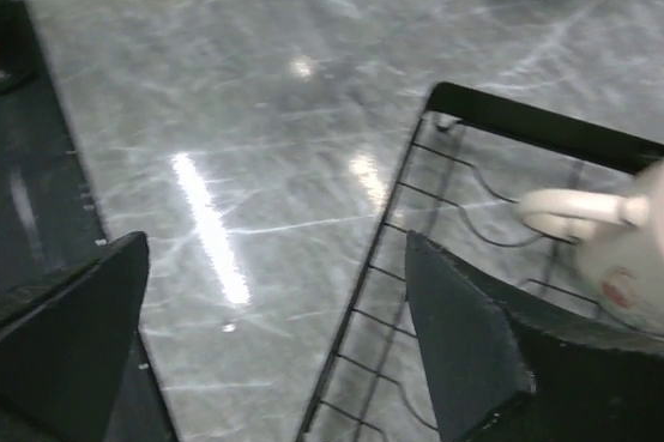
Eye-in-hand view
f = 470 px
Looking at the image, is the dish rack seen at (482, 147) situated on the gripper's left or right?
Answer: Right
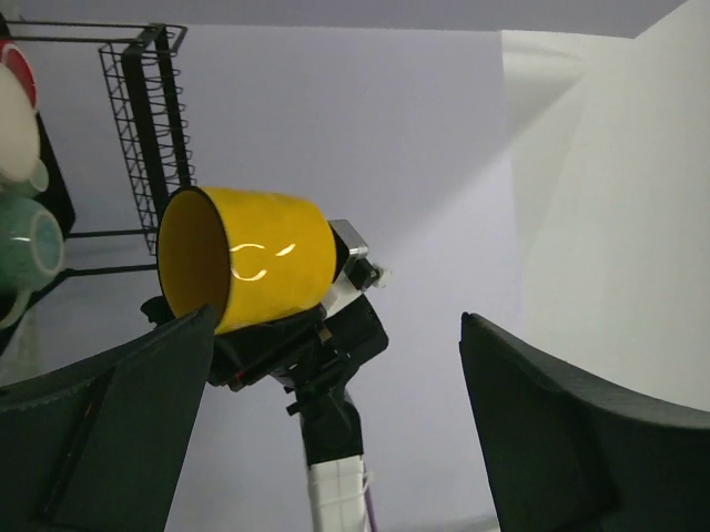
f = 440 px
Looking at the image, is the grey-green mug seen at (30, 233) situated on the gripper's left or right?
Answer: Left
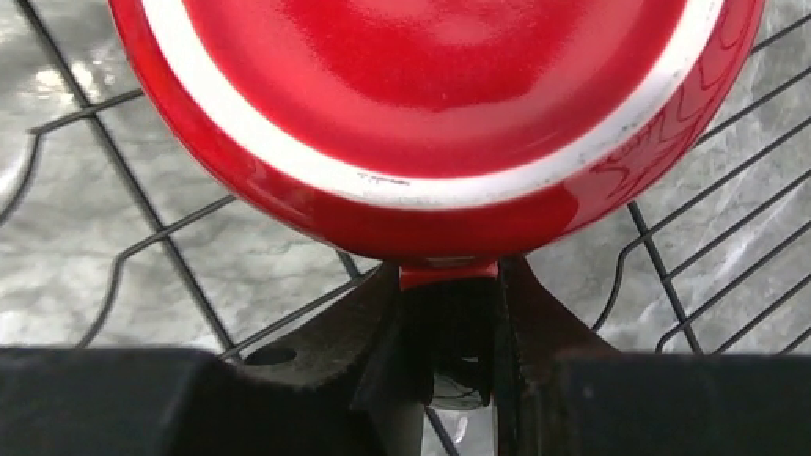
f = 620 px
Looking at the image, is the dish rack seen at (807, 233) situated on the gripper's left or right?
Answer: Right
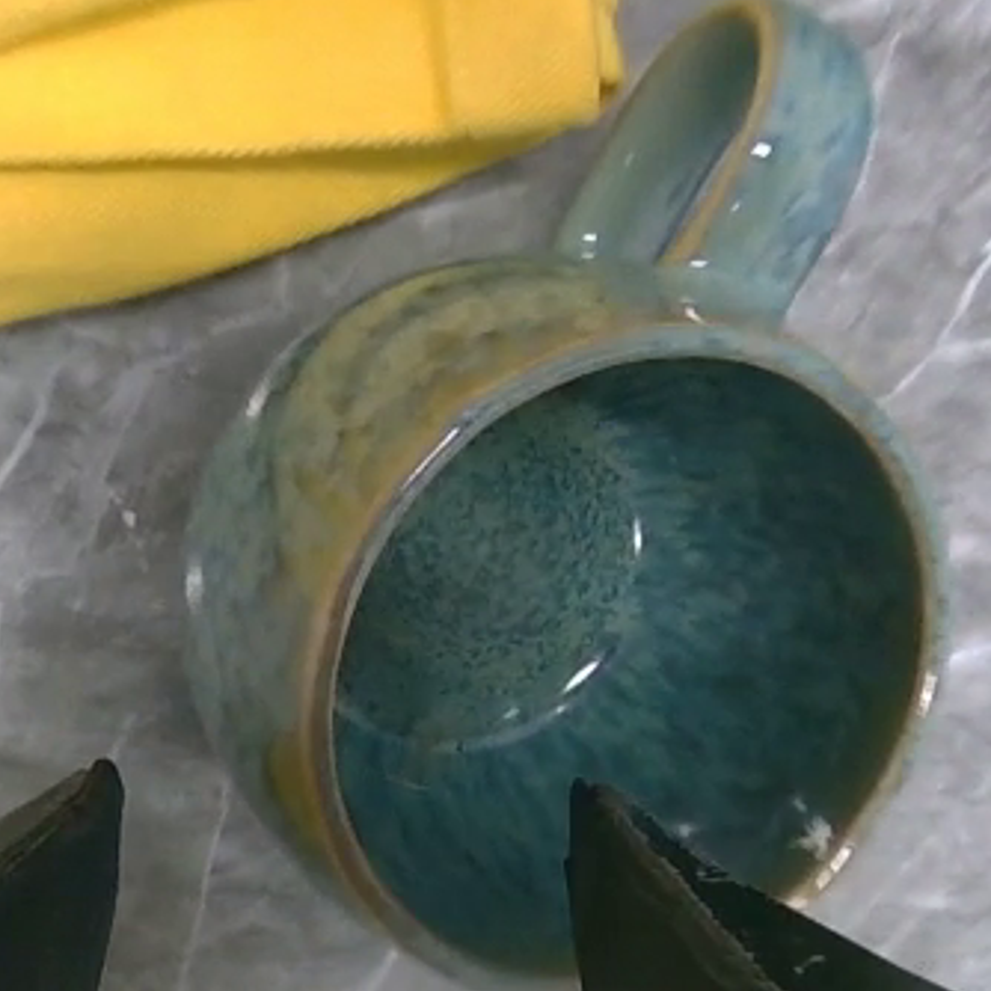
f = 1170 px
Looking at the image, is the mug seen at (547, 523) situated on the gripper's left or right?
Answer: Right
